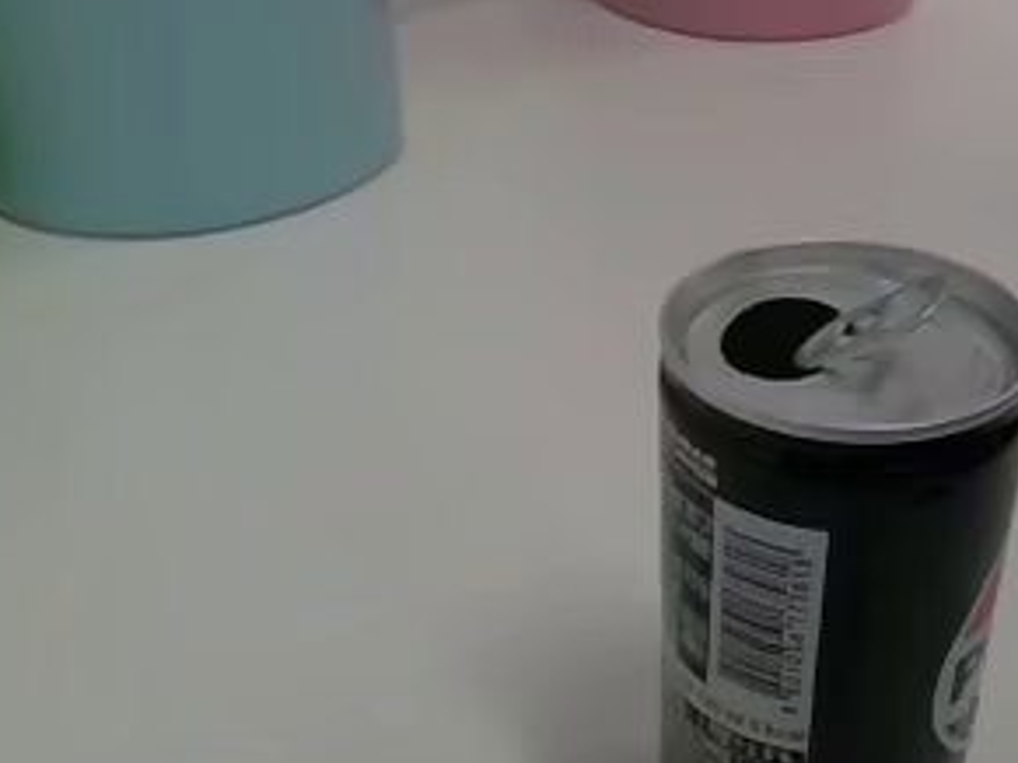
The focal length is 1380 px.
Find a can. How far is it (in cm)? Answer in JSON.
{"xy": [837, 484], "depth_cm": 17.5}
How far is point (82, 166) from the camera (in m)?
0.427
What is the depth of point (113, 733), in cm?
26.7
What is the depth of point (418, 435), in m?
0.351
